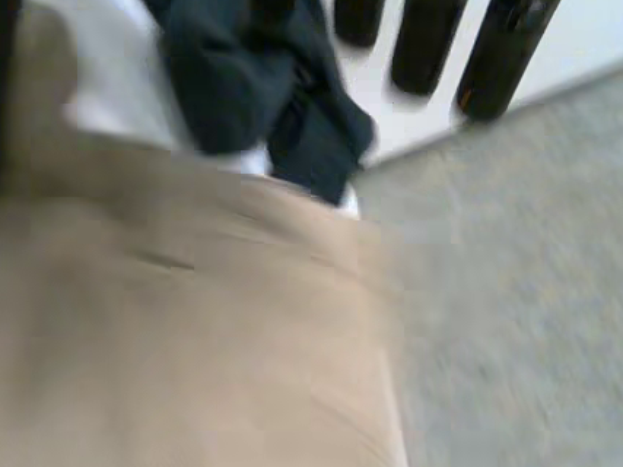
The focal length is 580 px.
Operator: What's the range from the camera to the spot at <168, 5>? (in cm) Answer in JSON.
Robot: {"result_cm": 36.3}
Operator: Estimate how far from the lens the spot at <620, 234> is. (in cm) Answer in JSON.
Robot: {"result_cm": 66.3}
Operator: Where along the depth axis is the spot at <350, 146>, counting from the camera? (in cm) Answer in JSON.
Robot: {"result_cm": 48.3}
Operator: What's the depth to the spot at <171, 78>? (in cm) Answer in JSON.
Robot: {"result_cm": 35.1}
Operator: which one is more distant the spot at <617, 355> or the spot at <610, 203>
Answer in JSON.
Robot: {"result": "spot at <610, 203>"}
